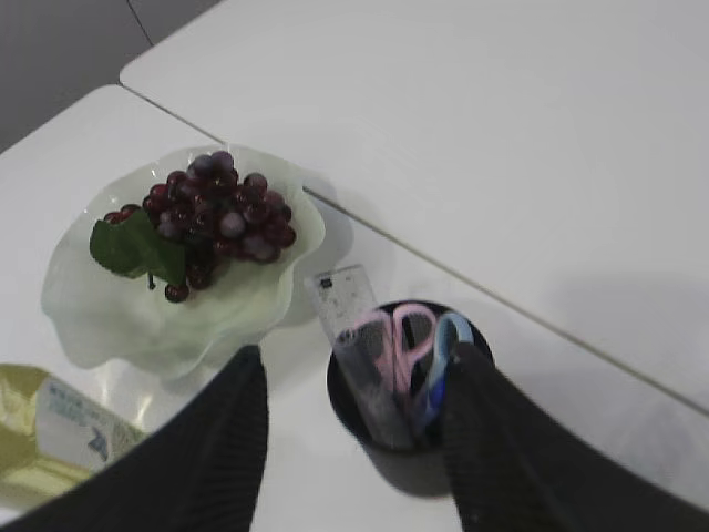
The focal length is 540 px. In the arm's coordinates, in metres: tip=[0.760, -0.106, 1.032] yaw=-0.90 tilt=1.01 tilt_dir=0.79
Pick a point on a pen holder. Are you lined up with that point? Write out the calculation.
Pen holder: at (414, 470)
Spot straight below the gripper: (420, 505)
Offset right in the picture ≈ 0.001 m
Offset up in the picture ≈ 0.007 m
Picture right, in the arm's axes = (cos(yaw), sin(yaw)) = (cos(-0.90), sin(-0.90)) = (0.622, -0.783)
Picture up, in the arm's axes = (-sin(yaw), cos(yaw)) = (0.783, 0.622)
Move = offset right · picture right + offset up · picture up = 0.001 · (0.622, -0.783) + 0.007 · (0.783, 0.622) = (0.006, 0.004) m
Target = tip + move = (0.760, -0.106) + (0.006, 0.004) = (0.766, -0.102) m
Distance to move = √(0.006² + 0.004²) = 0.007 m
Lined up (within 0.02 m)? 0.007 < 0.02, so yes
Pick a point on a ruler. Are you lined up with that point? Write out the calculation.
Ruler: at (340, 294)
Spot straight below the gripper: (420, 505)
Offset right in the picture ≈ -0.024 m
Offset up in the picture ≈ 0.075 m
Picture right, in the arm's axes = (cos(yaw), sin(yaw)) = (cos(-0.90), sin(-0.90)) = (0.622, -0.783)
Picture up, in the arm's axes = (-sin(yaw), cos(yaw)) = (0.783, 0.622)
Move = offset right · picture right + offset up · picture up = -0.024 · (0.622, -0.783) + 0.075 · (0.783, 0.622) = (0.044, 0.065) m
Target = tip + move = (0.760, -0.106) + (0.044, 0.065) = (0.804, -0.041) m
Distance to move = √(0.044² + 0.065²) = 0.078 m
Lined up (within 0.02 m)? 0.078 ≥ 0.02, so no
